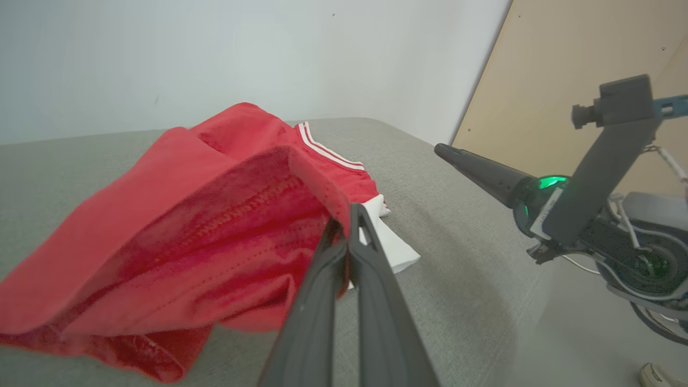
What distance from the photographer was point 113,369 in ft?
0.429

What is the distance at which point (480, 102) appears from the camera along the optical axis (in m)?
1.378

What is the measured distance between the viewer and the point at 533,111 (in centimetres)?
116.8

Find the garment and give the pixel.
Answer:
(188, 237)

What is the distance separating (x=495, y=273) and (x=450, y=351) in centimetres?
12.3

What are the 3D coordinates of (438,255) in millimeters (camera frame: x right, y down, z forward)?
(100, 54, 277)

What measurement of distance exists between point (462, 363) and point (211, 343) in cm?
17.3

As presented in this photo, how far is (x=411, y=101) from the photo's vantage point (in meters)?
1.043

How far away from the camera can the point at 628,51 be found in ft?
2.829

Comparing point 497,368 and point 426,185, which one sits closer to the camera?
point 497,368

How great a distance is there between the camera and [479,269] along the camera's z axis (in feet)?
0.908

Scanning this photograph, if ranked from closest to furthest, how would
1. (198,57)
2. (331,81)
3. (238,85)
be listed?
(198,57)
(238,85)
(331,81)

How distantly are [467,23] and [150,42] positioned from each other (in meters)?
1.121

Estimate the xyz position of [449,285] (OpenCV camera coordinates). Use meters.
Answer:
(0.101, 0.077, 0.247)

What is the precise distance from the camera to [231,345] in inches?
6.22

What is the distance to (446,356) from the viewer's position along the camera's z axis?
0.619 feet

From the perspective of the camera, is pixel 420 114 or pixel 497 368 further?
pixel 420 114

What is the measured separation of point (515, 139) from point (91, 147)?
151.1 cm
